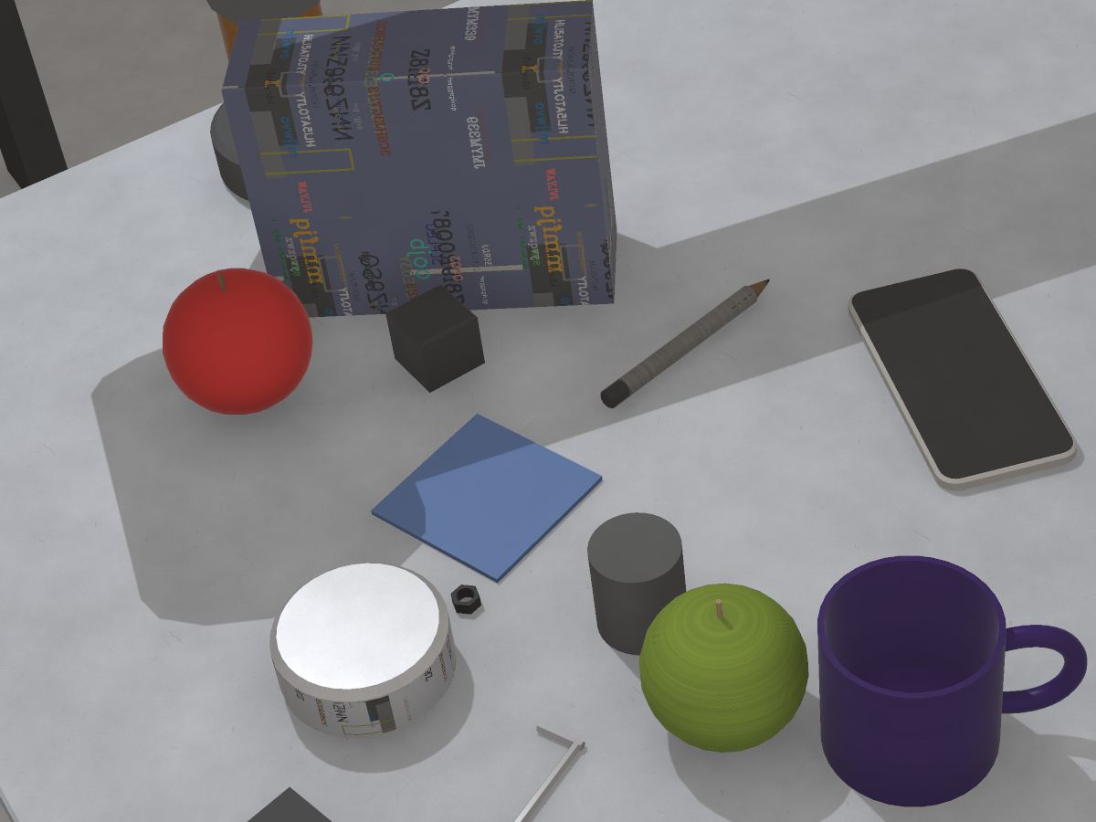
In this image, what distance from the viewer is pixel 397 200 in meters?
1.20

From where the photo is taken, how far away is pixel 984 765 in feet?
3.24

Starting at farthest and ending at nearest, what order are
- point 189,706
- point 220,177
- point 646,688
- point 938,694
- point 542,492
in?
point 220,177, point 542,492, point 189,706, point 646,688, point 938,694

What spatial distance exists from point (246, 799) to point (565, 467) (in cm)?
24.6

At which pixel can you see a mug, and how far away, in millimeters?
(922,650), 1031 millimeters

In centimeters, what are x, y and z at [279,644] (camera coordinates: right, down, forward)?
(-12.5, 10.9, 104.8)

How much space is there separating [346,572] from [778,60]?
19.58 inches

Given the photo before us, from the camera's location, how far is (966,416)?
1.15 meters

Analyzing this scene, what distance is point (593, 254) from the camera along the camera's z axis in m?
1.22

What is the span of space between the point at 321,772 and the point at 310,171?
33.4 cm

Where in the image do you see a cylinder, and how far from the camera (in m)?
(634, 575), 1.033 m

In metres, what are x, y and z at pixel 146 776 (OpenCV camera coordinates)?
(-0.186, 0.170, 1.044)

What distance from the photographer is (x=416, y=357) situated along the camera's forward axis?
3.944 ft

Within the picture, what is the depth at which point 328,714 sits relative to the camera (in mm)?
1034

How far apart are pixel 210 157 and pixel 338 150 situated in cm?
22.6

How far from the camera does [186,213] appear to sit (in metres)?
1.35

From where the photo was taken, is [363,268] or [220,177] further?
[220,177]

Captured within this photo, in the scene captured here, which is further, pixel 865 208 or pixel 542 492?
pixel 865 208

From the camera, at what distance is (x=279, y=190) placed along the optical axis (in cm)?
120.3
